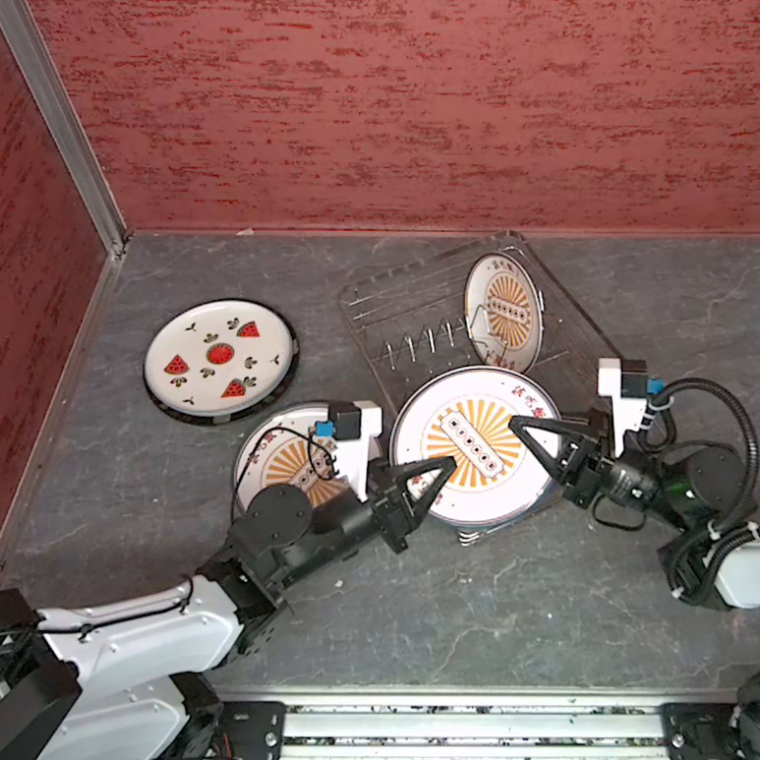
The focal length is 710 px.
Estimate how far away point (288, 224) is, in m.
1.277
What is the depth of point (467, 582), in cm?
86.6
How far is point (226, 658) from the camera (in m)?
0.620
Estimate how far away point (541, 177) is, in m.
1.190
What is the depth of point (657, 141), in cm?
112.9
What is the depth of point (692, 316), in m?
1.150
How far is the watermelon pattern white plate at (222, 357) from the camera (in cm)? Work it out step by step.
Actual span ≈ 22.2 cm
Opposite edges: (146, 379), (298, 335)
Span in pixels = √((298 - 146)² + (379 - 335)²) = 158 px
Distance from the camera = focal length × actual span / span in pixels = 710 × 22.2 / 158 = 99.8 cm
